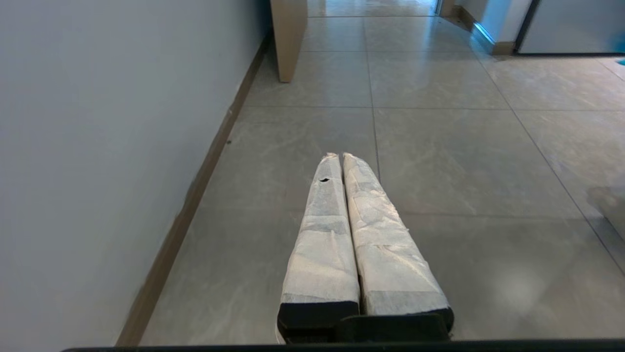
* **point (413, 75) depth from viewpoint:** 65.1 inches
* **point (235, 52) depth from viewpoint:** 55.6 inches
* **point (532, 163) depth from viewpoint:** 45.1 inches
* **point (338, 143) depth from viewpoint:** 49.9 inches
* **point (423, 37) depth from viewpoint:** 79.4 inches
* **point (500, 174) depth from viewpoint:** 43.8 inches
